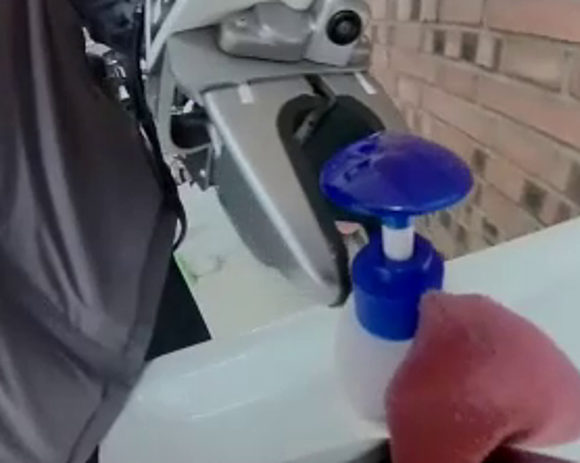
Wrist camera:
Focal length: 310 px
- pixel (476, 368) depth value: 6.9 cm
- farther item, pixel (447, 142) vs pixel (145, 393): pixel (447, 142)
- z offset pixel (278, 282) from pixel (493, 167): 111.8 cm
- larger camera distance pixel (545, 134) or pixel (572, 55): pixel (545, 134)
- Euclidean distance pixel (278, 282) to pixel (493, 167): 123.7 cm
